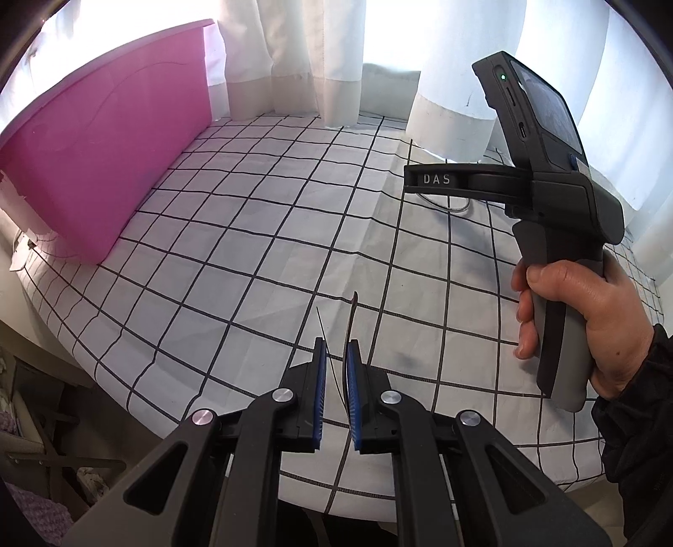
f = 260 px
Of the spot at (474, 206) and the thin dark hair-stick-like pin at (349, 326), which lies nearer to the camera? thin dark hair-stick-like pin at (349, 326)
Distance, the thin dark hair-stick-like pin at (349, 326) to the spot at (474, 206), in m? 0.186
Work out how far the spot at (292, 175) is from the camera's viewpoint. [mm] 246
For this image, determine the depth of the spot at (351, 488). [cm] 10.7
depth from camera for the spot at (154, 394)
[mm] 128
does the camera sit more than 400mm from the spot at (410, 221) No.
